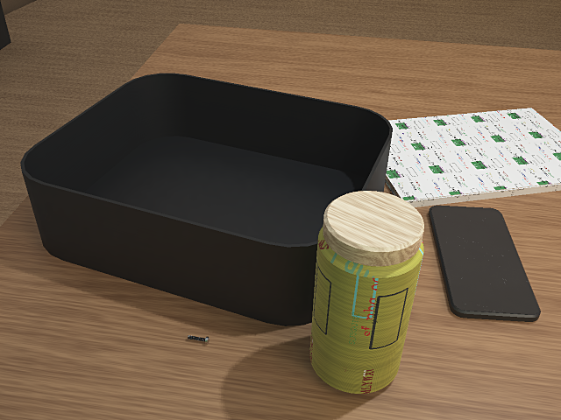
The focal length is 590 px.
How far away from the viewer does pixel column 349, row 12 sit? Roughly 3303 mm.
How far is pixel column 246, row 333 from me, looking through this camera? Roughly 464 mm.
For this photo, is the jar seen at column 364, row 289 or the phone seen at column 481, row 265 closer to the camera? The jar.
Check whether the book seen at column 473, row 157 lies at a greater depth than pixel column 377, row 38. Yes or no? No.
